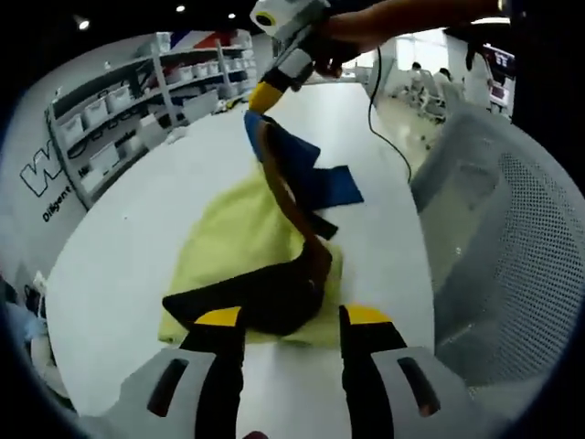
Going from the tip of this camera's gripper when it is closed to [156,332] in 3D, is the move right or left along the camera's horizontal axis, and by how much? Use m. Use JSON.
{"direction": "left", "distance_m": 0.156}

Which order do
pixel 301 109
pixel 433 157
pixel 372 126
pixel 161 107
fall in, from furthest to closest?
pixel 161 107, pixel 301 109, pixel 372 126, pixel 433 157

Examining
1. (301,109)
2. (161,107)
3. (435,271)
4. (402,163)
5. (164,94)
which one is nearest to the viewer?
(435,271)

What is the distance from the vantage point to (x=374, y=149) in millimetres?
360

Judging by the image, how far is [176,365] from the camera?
0.157ft

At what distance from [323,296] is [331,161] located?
257 mm

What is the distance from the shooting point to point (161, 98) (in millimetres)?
2014

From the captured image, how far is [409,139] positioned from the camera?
2.05 meters

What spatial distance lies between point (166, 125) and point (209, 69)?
53.13 inches

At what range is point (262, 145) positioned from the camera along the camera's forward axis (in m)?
0.20

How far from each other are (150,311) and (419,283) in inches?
12.01

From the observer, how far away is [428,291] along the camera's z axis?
14.6 centimetres

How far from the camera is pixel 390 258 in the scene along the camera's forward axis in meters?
0.18

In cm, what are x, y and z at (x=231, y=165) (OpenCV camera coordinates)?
(-14.3, -11.7, 40.2)

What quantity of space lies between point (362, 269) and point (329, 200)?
0.11 metres

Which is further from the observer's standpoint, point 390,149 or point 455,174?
point 390,149

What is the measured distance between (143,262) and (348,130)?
0.53m

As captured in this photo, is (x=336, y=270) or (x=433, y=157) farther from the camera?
(x=433, y=157)

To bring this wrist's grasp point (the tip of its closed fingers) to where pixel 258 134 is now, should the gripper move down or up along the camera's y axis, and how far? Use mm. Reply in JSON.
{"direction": "up", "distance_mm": 141}

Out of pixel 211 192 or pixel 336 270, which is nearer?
pixel 336 270

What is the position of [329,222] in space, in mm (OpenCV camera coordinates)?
(39, 4, 231)

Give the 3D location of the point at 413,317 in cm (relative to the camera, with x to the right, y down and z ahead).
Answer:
(10.3, 8.7, 13.3)

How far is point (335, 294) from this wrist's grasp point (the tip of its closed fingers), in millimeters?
57

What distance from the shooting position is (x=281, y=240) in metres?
0.20

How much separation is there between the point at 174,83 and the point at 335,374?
3.37m

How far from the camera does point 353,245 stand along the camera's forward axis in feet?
0.67

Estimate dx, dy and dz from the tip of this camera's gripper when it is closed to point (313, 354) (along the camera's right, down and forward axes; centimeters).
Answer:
(1.7, 5.8, 0.4)
